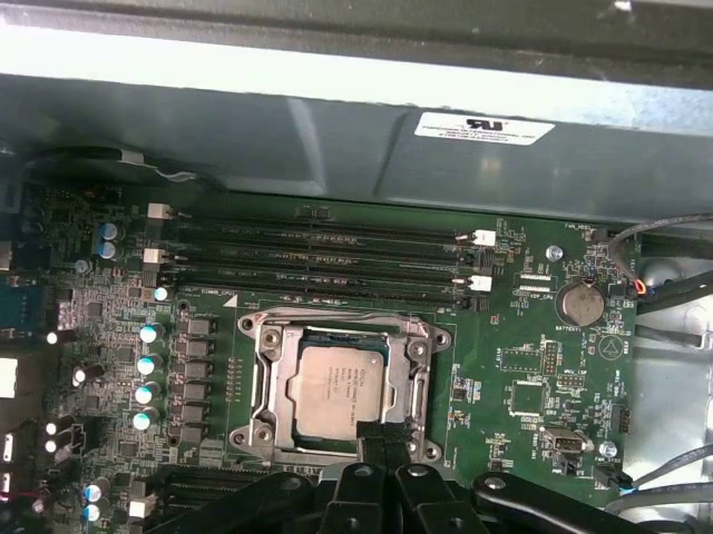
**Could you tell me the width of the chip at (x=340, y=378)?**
40 millimetres

